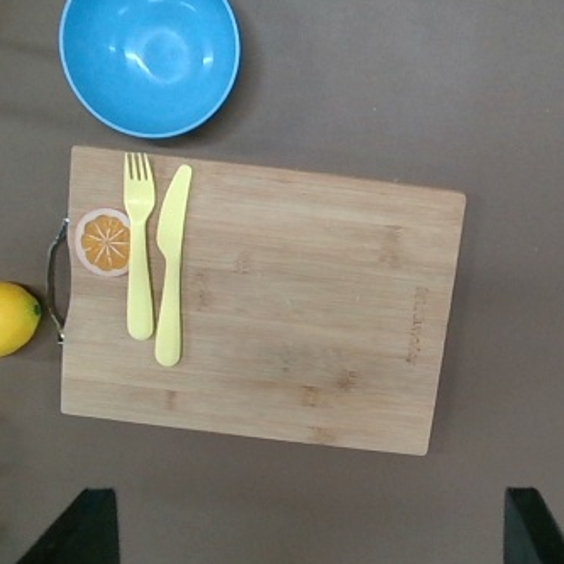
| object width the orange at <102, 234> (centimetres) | 4.7 |
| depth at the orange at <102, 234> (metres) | 0.552 |
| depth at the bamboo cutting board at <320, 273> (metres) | 0.563 |
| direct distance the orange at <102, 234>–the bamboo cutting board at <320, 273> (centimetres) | 18.7 |
